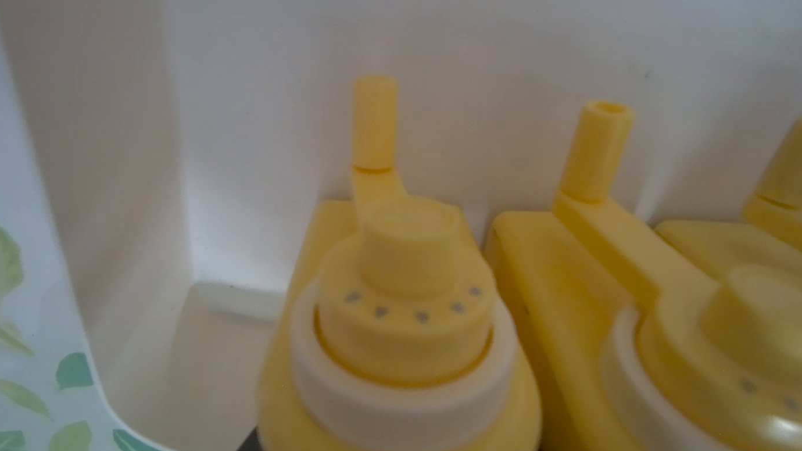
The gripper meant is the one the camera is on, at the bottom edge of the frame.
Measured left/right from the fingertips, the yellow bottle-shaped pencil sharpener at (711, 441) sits 1.8 inches right.
